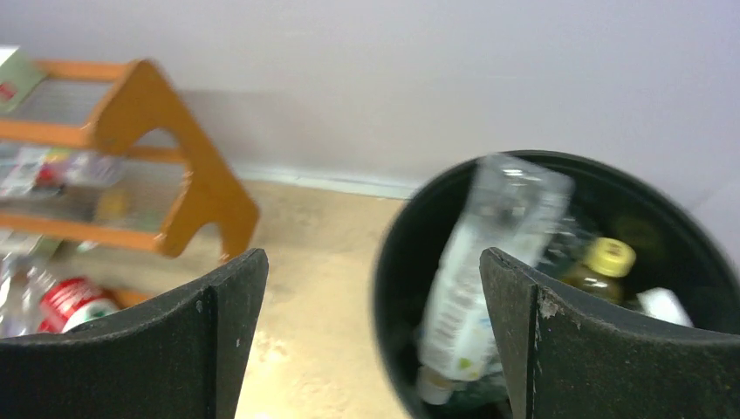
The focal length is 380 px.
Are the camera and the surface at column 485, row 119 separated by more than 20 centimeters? yes
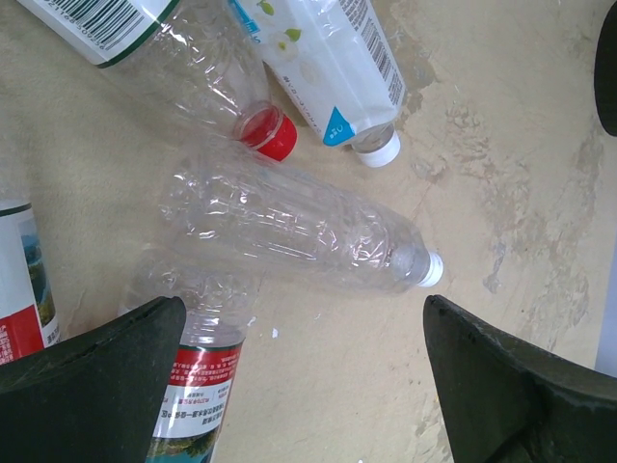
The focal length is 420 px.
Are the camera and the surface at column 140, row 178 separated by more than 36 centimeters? no
